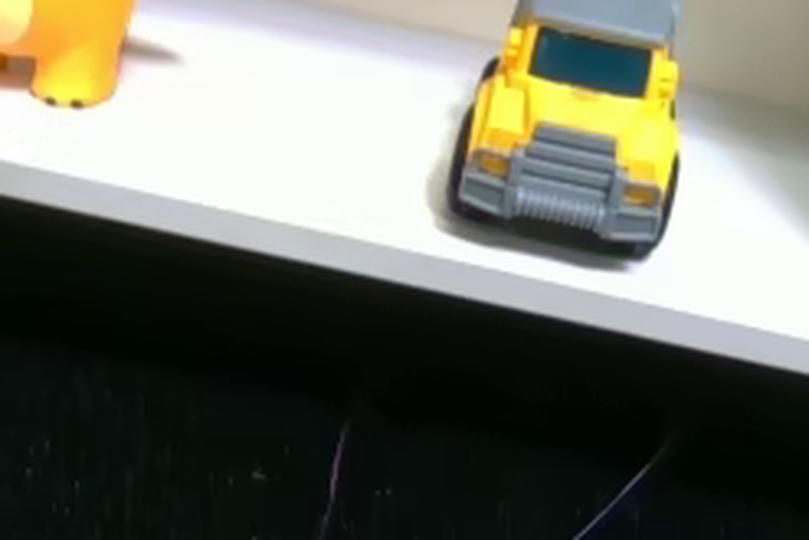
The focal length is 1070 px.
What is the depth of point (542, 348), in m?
0.432
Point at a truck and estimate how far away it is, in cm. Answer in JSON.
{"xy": [564, 155], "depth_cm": 27.0}
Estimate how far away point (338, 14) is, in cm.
44.1
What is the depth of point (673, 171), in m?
0.282
